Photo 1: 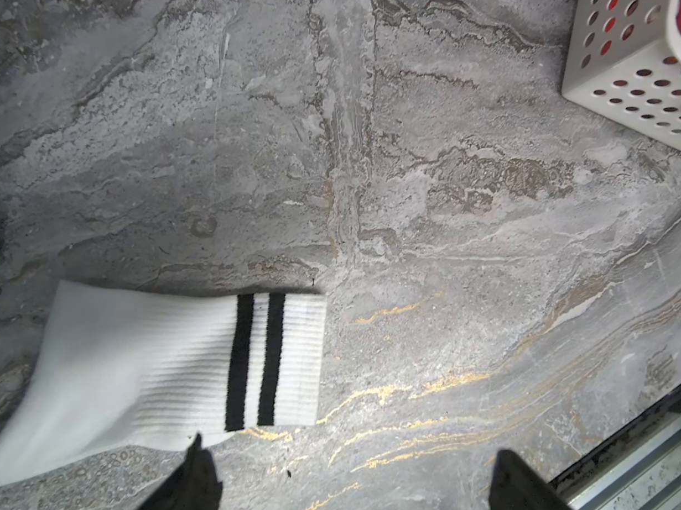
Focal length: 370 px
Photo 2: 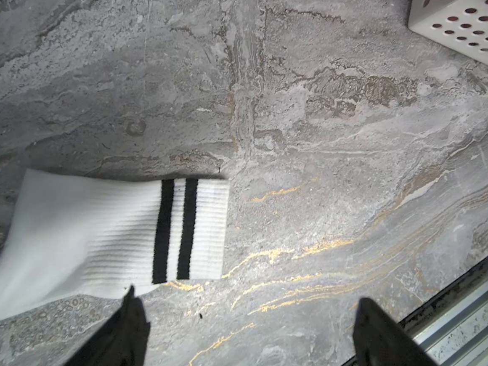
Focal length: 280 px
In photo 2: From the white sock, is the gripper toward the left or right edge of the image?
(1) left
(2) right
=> (2) right
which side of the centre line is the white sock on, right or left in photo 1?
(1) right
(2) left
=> (2) left
